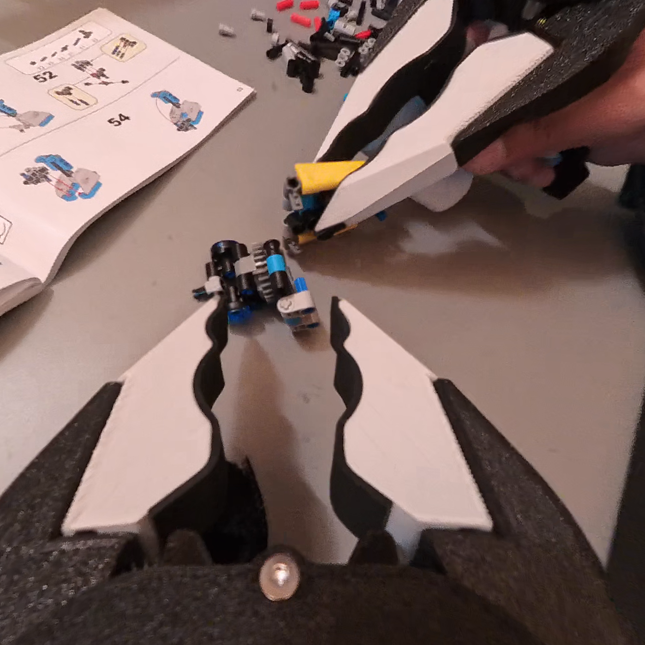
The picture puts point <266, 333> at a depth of 0.179 m.
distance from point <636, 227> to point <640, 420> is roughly 0.146 m
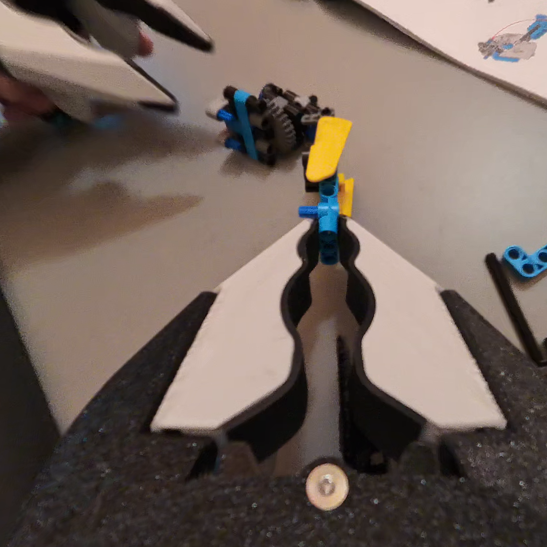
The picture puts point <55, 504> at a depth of 0.061 m.
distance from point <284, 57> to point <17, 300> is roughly 0.223 m
